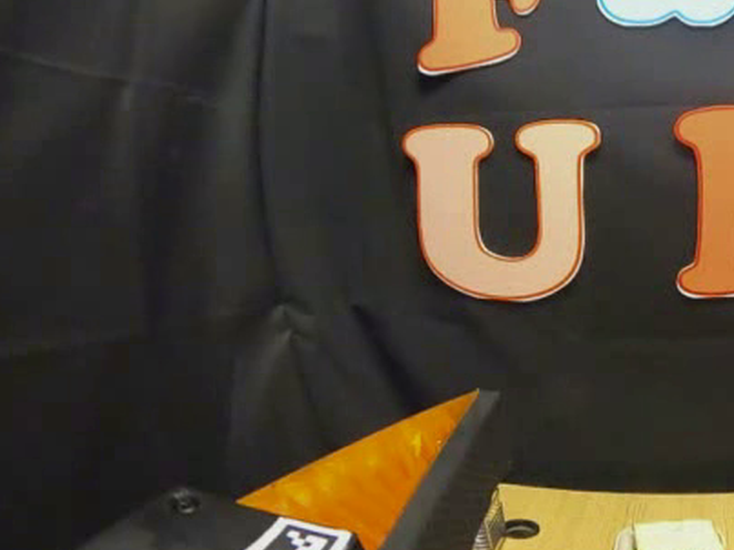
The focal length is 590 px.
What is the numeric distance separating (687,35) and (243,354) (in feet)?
3.079

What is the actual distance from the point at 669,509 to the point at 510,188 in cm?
62.7

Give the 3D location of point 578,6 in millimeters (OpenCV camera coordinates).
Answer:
(319, -489, 795)

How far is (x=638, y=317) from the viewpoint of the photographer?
829 millimetres

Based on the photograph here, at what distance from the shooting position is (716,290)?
0.753 meters

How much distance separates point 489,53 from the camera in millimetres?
886

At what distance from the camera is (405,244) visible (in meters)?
1.022

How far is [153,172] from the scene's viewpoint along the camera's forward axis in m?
0.830

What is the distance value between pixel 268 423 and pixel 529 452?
0.454 m

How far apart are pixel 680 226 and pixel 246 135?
75.3 cm

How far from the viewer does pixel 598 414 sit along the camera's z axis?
895 mm

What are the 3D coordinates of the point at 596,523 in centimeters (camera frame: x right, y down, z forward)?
(27.7, 43.0, 74.6)

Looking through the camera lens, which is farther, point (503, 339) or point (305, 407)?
point (305, 407)

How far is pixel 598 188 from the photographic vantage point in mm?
820

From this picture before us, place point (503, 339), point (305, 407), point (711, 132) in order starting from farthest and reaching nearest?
point (305, 407) > point (503, 339) > point (711, 132)

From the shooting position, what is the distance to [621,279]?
829 millimetres

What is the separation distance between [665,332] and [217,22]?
0.940 m

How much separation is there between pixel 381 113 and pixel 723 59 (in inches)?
23.63

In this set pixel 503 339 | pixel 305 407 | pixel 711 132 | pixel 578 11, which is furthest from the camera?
pixel 305 407

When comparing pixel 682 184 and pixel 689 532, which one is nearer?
pixel 689 532

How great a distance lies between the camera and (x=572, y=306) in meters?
0.879

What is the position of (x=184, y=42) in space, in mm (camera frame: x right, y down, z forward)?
(-327, -380, 855)

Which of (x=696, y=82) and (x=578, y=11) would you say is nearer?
(x=696, y=82)
